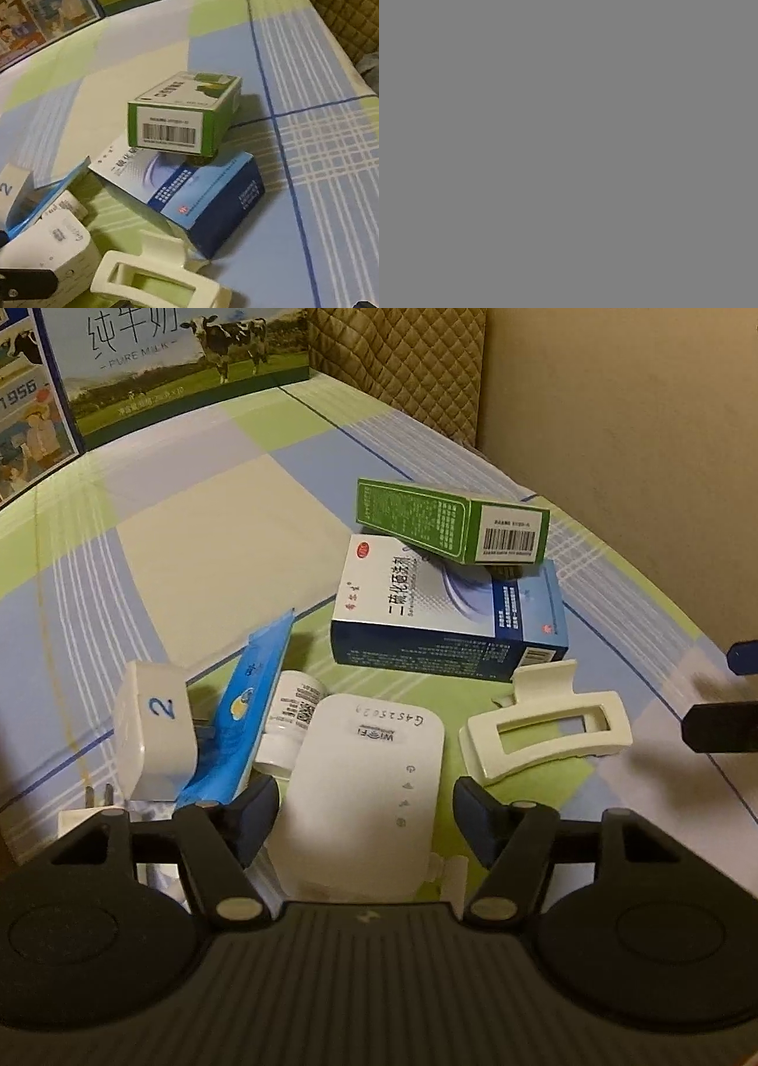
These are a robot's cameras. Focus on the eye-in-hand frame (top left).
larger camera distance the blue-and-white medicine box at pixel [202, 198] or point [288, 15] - Point [288, 15].
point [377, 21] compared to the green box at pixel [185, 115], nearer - The green box at pixel [185, 115].
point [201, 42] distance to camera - 441 mm.
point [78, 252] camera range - 247 mm.
